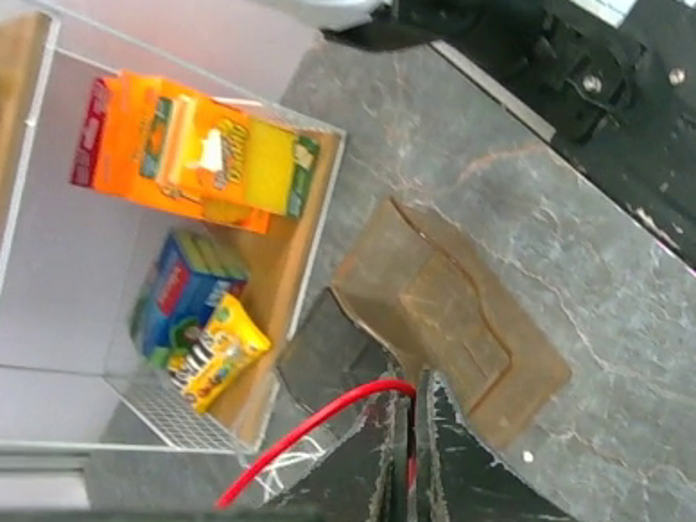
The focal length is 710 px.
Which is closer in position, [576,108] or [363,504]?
[363,504]

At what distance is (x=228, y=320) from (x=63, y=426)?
1.376 ft

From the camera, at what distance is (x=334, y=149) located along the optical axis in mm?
635

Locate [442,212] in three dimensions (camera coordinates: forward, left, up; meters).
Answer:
(0.525, -0.071, 0.036)

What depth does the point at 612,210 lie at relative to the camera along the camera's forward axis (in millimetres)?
412

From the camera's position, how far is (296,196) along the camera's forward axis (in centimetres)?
63.6

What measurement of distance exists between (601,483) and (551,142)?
0.22 m

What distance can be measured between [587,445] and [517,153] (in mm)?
202

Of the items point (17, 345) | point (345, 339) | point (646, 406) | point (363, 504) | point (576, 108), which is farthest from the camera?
point (17, 345)

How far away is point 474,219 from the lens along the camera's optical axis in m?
0.50

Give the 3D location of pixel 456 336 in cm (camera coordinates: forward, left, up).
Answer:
(48.6, -7.6, -5.3)

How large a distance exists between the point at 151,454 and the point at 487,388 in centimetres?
49.8

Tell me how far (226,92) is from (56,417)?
479mm

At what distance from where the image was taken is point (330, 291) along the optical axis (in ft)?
1.64

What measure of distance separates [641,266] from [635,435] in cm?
9.6

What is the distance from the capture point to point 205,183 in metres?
0.59

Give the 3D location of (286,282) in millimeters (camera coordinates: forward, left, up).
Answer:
(645, 54, -20)

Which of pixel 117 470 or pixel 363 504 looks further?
pixel 117 470

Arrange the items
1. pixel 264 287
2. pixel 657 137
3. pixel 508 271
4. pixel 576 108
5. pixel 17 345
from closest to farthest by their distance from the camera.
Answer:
1. pixel 657 137
2. pixel 576 108
3. pixel 508 271
4. pixel 264 287
5. pixel 17 345

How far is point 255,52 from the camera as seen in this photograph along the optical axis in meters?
0.75

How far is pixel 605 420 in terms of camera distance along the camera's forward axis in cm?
38.6

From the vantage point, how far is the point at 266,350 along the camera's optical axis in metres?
0.64

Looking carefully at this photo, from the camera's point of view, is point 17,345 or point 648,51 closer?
point 648,51
